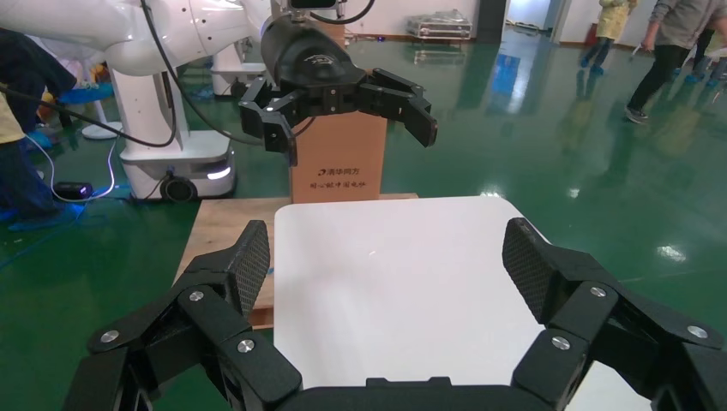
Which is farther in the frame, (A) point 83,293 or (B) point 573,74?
(B) point 573,74

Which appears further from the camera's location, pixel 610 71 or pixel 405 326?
pixel 610 71

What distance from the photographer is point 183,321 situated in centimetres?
9.9

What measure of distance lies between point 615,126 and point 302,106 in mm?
3917

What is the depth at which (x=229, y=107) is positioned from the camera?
3580 millimetres

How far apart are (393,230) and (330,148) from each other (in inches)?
31.15

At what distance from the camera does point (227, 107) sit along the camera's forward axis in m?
3.580

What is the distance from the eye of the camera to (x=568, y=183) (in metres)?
2.510

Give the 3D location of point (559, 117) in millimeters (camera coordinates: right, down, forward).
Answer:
(1839, -876, 3532)

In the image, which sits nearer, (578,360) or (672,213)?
(578,360)

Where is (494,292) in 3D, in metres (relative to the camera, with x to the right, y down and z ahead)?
(0.228, 0.147, 0.664)

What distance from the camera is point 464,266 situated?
0.717 m

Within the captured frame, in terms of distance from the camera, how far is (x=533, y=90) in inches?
166.68

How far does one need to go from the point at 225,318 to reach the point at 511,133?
3.449 metres

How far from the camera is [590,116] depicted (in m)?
3.571

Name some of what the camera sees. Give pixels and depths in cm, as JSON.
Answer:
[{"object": "wooden board", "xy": [224, 231], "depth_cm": 170.6}, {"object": "tall brown carton", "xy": [339, 162], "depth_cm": 155.7}]

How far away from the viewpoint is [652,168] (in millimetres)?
2709

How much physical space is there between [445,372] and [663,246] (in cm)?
207.4
